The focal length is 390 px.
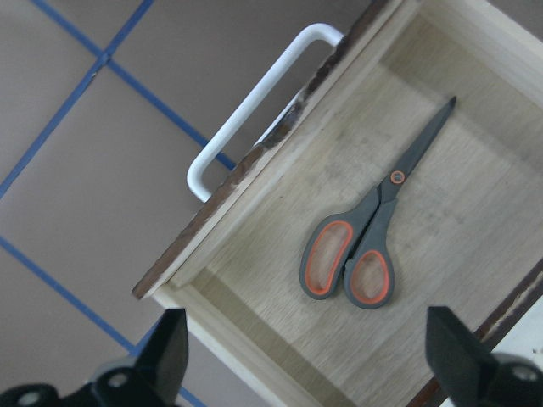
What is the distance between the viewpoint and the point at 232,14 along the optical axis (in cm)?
44.6

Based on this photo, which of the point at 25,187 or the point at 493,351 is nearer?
the point at 493,351

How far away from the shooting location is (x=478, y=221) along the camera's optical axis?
0.32 metres

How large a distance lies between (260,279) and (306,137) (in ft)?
0.41

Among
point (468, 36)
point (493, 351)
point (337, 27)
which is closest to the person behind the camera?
point (493, 351)

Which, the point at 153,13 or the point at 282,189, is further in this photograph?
the point at 153,13

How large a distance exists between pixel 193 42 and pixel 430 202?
0.31m

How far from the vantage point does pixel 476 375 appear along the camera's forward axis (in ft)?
0.33

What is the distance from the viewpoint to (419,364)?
0.33 m

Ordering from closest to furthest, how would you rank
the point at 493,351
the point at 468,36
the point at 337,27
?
the point at 493,351 < the point at 468,36 < the point at 337,27

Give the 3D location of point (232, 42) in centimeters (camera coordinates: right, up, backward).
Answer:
(-4.8, 18.2, -44.6)

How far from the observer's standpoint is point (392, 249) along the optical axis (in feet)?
1.07

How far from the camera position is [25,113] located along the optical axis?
453 mm

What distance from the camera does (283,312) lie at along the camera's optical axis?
33.5 cm

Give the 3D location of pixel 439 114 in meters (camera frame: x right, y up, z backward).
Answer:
(0.134, 0.072, -0.320)

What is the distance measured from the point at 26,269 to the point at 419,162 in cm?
44.4

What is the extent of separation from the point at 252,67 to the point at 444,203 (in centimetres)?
25.7

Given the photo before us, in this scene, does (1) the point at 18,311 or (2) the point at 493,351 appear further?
(1) the point at 18,311

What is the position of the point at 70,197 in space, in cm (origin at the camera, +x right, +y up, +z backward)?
(-23.6, 0.6, -45.3)

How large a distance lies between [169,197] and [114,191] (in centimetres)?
6.4

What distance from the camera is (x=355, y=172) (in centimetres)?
33.0

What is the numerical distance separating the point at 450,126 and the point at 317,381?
0.24 meters

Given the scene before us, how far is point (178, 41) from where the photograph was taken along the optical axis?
44.8 cm
